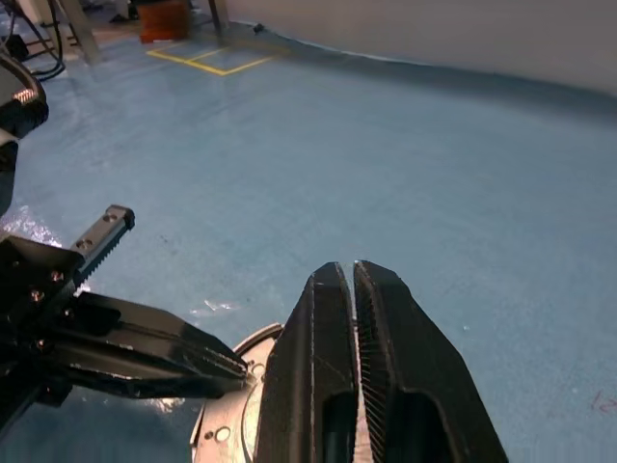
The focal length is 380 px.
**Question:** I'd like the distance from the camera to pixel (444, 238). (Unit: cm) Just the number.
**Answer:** 27.7

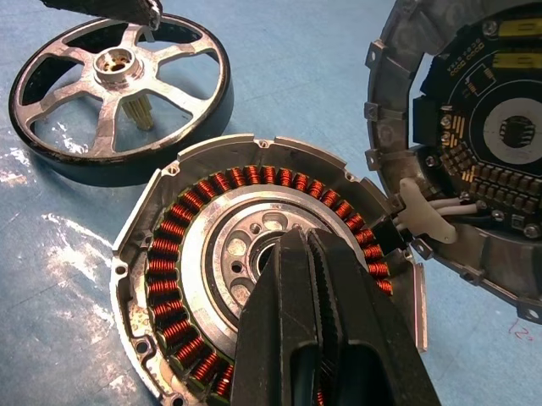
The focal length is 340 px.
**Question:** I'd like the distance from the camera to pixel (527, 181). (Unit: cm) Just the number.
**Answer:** 8.2

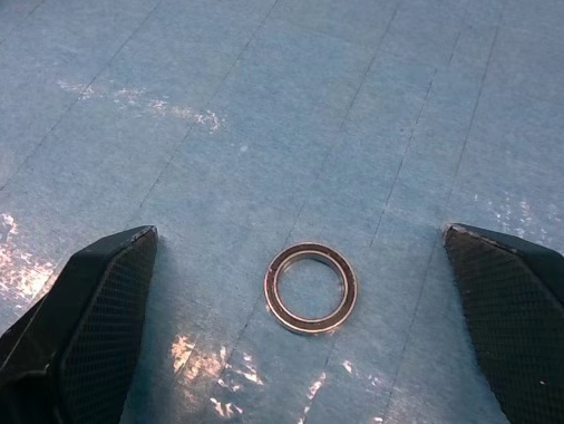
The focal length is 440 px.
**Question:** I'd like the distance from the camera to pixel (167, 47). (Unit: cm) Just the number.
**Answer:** 14.0

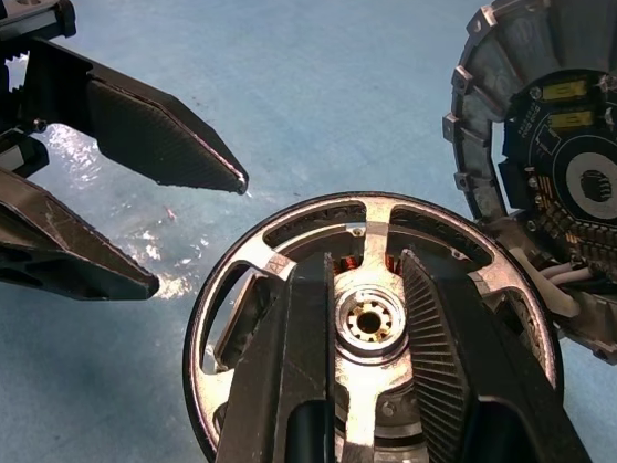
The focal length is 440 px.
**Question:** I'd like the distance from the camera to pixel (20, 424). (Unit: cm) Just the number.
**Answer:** 14.9

